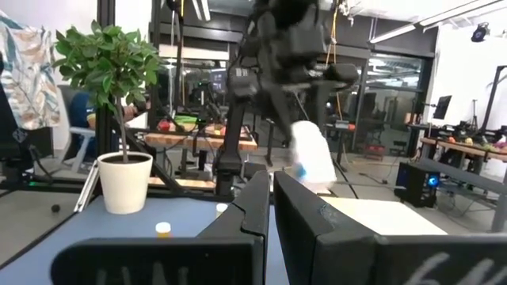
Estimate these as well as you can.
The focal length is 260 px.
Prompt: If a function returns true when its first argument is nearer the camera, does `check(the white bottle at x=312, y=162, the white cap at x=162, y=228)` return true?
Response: Yes.

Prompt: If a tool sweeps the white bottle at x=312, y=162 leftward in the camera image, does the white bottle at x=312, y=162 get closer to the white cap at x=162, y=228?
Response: Yes.

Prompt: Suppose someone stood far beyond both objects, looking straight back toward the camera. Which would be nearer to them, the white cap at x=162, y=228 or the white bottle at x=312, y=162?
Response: The white cap.

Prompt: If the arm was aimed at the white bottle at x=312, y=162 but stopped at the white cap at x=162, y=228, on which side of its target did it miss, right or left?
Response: Left.

